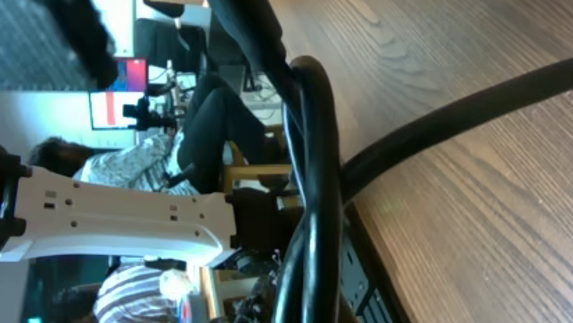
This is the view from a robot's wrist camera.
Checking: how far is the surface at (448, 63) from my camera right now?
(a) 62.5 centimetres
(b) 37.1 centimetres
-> b
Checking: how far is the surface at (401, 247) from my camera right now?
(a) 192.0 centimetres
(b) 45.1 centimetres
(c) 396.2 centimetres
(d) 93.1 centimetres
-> b
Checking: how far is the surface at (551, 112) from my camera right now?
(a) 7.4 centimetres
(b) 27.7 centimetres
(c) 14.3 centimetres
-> b
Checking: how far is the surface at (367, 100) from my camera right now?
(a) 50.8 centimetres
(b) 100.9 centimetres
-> a
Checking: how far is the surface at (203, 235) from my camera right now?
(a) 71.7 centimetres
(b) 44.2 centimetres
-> b
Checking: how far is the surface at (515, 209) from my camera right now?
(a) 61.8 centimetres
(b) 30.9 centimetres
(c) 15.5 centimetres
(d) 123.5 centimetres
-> b
